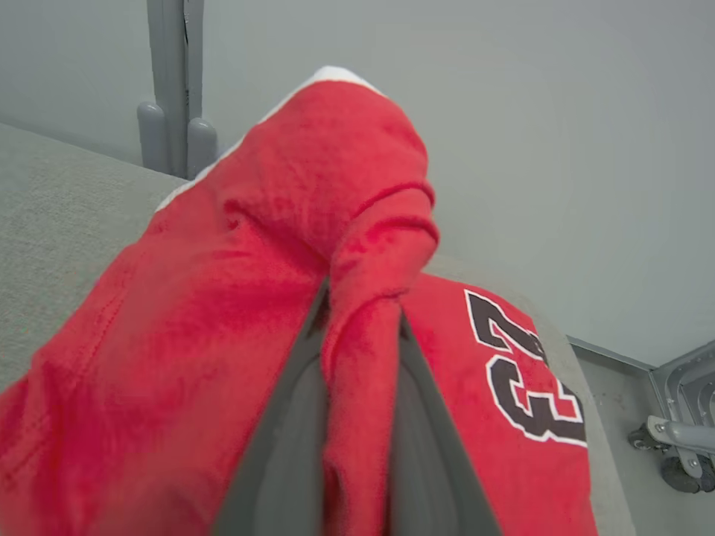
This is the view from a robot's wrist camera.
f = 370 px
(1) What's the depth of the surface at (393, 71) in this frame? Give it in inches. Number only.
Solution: 16.7
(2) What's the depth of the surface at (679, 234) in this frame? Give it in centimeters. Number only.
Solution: 54.2
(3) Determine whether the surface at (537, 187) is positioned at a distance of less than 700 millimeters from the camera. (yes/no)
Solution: yes
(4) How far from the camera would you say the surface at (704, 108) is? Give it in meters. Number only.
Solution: 0.407
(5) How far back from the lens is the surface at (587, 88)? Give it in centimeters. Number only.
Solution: 41.1
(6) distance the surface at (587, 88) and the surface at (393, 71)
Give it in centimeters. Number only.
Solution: 22.4
